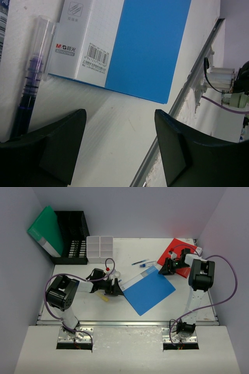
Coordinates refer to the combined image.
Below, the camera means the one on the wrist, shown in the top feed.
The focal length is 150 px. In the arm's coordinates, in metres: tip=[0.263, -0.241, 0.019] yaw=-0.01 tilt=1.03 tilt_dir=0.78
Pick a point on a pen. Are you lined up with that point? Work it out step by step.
Pen: pixel (33, 78)
Where the gripper would land if lowered straight down: (99, 106)
Gap right in the picture ≈ -0.064 m
Gap up in the picture ≈ 0.037 m
Picture right, in the arm's axes = (cos(yaw), sin(yaw)) = (cos(-0.01), sin(-0.01)) = (1.000, -0.010)
Picture up, in the arm's axes = (-sin(yaw), cos(yaw)) = (0.010, 1.000)
Move = gap right × picture right + gap up × picture up = -0.064 × (1.000, -0.010) + 0.037 × (0.010, 1.000) = (-0.064, 0.038) m
New position = tip + move = (0.263, -0.241) + (-0.064, 0.038) = (0.199, -0.203) m
Distance to move = √((-0.064)² + 0.038²) = 0.074 m
Lined up (within 0.02 m)? 0.074 ≥ 0.02, so no
